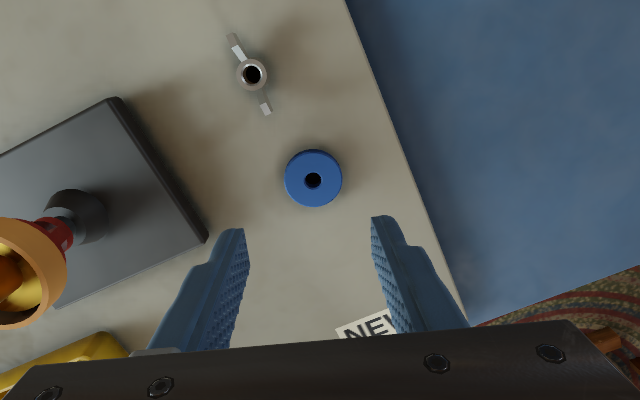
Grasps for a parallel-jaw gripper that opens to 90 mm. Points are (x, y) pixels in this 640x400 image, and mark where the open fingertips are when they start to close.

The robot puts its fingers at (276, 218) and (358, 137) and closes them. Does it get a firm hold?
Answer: Yes

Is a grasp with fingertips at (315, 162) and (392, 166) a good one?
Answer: No

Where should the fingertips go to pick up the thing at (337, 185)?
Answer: [[269, 177], [357, 174]]

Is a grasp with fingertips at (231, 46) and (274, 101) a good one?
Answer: No

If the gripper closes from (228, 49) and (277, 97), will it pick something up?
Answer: No

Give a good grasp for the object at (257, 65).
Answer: [[220, 78], [286, 70]]

